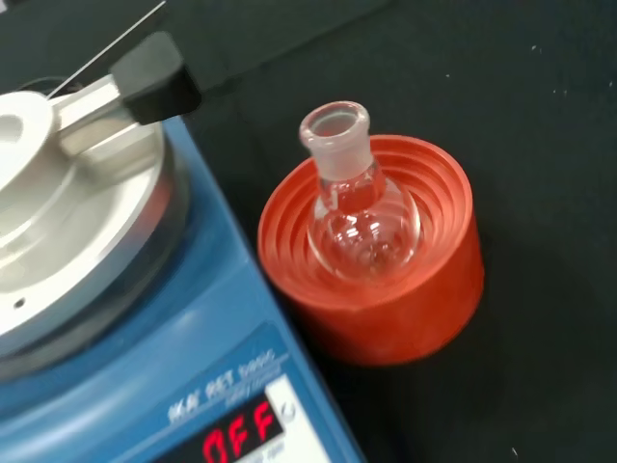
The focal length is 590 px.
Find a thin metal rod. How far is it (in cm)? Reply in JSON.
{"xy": [73, 79], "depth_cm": 50.5}
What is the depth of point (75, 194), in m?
0.239
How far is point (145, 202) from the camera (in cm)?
23.1
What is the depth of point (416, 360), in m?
0.253
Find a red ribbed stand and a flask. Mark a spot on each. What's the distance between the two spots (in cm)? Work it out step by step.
Red ribbed stand: pixel (397, 320), depth ≈ 22.9 cm
Flask: pixel (364, 224), depth ≈ 24.3 cm
Offset in the image plane ≈ 4.0 cm
Depth offset = 24.3 - 22.9 = 1.4 cm
Distance = √(offset in the image plane² + depth offset²) = √(4.0² + 1.4²) = 4.2 cm
